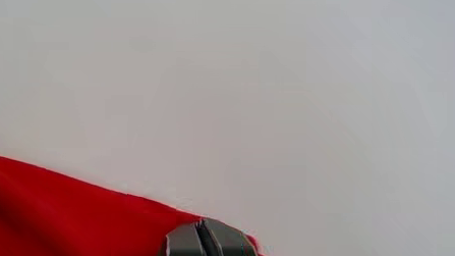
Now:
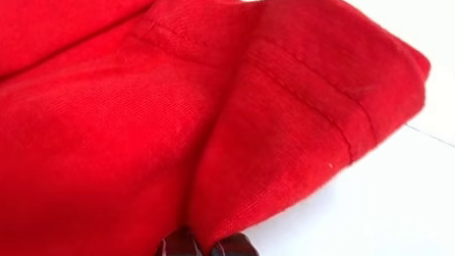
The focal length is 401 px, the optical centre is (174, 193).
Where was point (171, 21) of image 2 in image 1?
out of view
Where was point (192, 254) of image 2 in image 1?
on the gripper
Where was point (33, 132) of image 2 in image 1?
out of view
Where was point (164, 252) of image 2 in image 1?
on the gripper
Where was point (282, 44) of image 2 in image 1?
out of view
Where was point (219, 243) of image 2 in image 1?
on the gripper
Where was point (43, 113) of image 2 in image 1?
out of view
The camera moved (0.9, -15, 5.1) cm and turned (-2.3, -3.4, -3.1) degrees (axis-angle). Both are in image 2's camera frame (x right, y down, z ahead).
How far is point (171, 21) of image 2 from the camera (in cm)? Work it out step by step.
Match in image 1: out of view, so can't triangulate
Estimated depth ≈ 11.6 cm
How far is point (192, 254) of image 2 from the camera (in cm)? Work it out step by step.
Match in image 1: it moves with the camera, so can't triangulate
Estimated depth ≈ 7.4 cm
